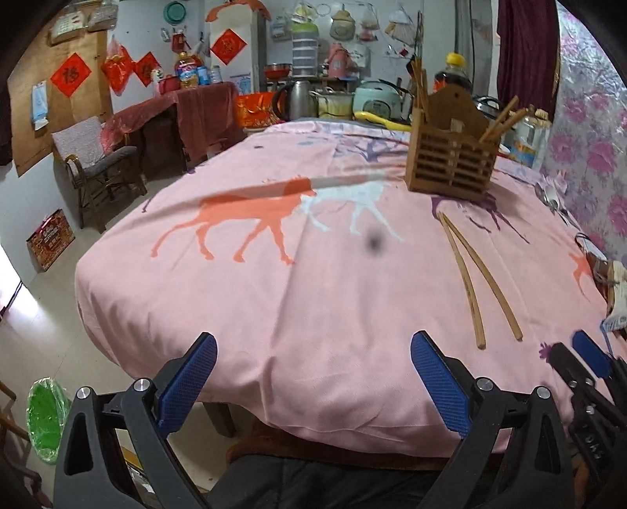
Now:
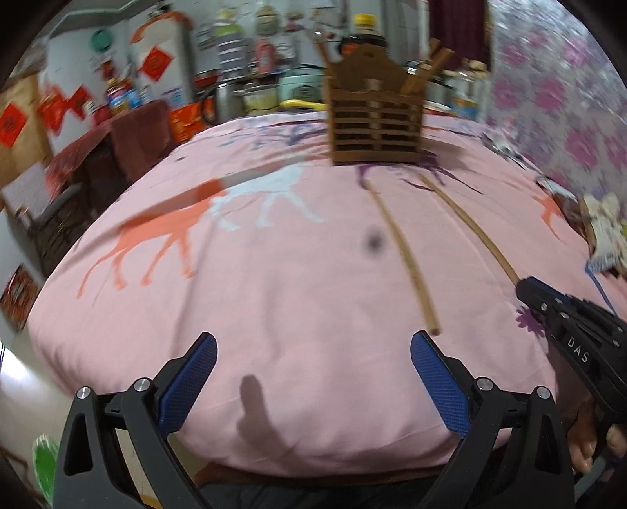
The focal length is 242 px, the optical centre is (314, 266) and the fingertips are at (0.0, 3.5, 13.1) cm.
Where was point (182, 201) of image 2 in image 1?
[271, 190]
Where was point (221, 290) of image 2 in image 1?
[319, 282]
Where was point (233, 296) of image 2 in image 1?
[331, 290]
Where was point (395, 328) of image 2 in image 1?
[457, 339]
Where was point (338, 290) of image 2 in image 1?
[417, 301]
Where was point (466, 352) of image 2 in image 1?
[501, 369]
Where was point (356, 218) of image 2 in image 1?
[429, 244]
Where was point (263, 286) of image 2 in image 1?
[357, 286]
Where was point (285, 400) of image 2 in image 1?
[377, 379]
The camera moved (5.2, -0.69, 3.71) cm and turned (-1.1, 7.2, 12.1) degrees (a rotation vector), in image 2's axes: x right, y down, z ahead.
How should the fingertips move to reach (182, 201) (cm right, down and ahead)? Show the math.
In image 1: (271, 190)
Lens distortion: too large to triangulate
Estimated depth ≈ 27.6 cm
Right of the camera ≈ -17.6 cm
Down from the camera ≈ -8.6 cm
Offset = (right, down, depth) - fingertips = (-17.6, -8.6, 27.6) - (0.0, 3.5, 13.1) = (-17.6, -12.1, 14.5) cm
Between the fingers? no
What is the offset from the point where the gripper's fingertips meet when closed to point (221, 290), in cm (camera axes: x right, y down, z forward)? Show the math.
In image 1: (319, 282)
Lens distortion: too large to triangulate
Estimated depth ≈ 17.4 cm
Right of the camera ≈ -7.1 cm
Down from the camera ≈ 1.9 cm
Offset = (right, down, depth) - fingertips = (-7.1, 1.9, 17.4) - (0.0, 3.5, 13.1) = (-7.1, -1.6, 4.3) cm
Between the fingers? no
